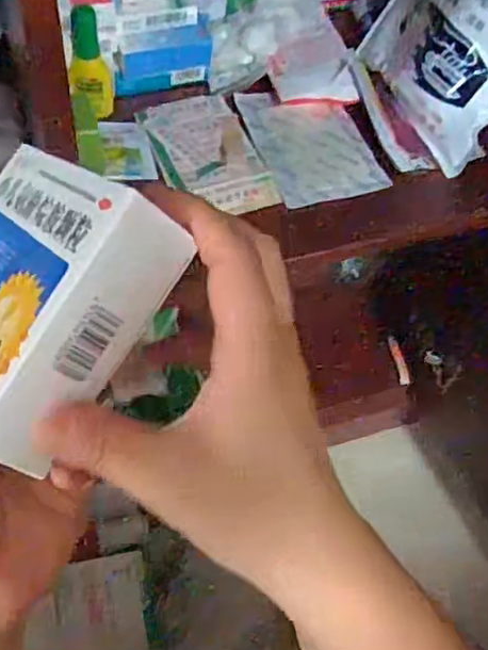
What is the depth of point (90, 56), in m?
0.546
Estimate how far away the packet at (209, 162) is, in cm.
58.5
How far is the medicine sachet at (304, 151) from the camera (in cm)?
60.5
